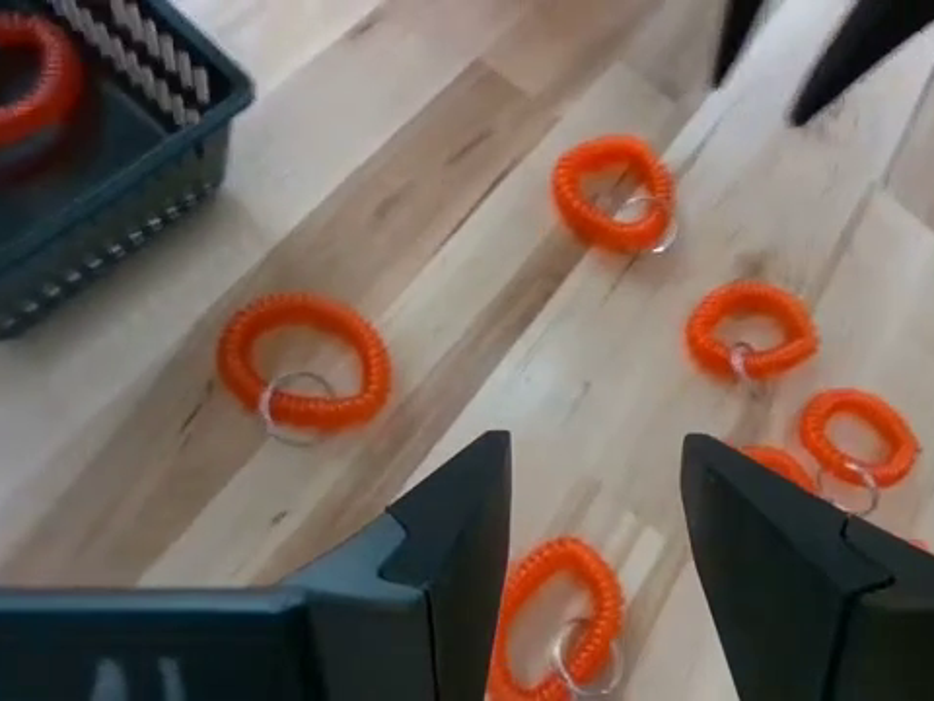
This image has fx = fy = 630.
To point the jaws dead-on at the orange-red keychain at 557,608, how much should they move horizontally and vertically in the tool frame in mm?
left by 8 millimeters and down by 99 millimeters

How far forward is the orange-red keychain at 557,608, measured from the fingertips along where the gripper points in mm?
76 millimeters

